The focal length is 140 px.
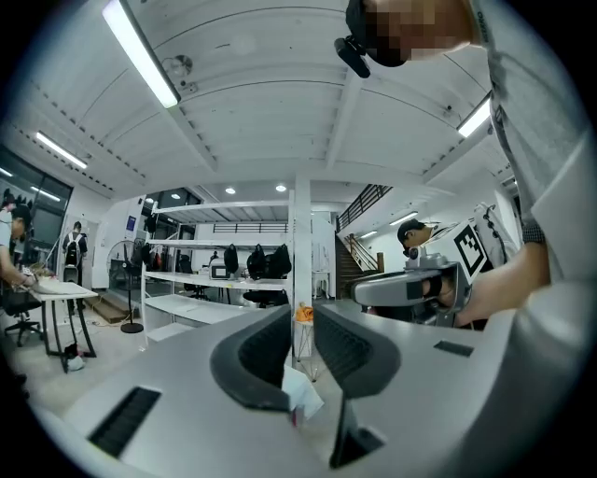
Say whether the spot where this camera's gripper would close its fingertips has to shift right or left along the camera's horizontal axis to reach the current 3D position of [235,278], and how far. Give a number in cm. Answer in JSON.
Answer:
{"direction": "left", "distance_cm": 73.4}

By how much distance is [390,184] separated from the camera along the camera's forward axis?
2.20m

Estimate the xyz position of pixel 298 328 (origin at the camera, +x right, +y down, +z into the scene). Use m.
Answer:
(-0.010, 1.093, 1.529)

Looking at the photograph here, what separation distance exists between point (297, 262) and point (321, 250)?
2047 mm

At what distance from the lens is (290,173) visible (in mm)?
2159

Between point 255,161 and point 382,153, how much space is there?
2.07m

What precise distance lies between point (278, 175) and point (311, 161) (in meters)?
0.57

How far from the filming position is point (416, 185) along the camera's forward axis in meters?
2.21

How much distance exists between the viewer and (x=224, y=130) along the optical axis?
145.5 centimetres

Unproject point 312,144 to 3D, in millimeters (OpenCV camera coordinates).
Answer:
(190, -1351, 1799)

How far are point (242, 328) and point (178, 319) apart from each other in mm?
2825

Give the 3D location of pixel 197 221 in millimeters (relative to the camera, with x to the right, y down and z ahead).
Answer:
(-1634, -259, 1945)

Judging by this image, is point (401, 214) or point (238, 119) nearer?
point (238, 119)

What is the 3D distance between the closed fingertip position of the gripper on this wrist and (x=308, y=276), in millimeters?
1595

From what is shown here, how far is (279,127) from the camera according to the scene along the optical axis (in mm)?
1515

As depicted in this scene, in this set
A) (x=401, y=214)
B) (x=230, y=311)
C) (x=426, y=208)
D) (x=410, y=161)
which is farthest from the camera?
(x=401, y=214)

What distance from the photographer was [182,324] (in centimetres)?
162.4

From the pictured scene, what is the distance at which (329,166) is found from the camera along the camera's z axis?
2064 mm

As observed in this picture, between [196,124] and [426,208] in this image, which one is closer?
[196,124]

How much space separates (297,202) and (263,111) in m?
1.21

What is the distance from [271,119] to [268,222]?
1.36 meters

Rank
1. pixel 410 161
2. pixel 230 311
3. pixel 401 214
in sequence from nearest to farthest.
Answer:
pixel 230 311 → pixel 410 161 → pixel 401 214

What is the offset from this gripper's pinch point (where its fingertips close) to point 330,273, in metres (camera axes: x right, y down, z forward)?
(0.797, 0.863, 3.440)

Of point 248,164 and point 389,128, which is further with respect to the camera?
point 248,164

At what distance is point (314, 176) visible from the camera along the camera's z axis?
2.15 meters

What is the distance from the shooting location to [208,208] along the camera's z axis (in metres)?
1.44

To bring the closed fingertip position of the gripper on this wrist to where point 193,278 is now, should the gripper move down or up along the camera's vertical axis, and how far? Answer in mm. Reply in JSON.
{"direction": "down", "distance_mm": 390}
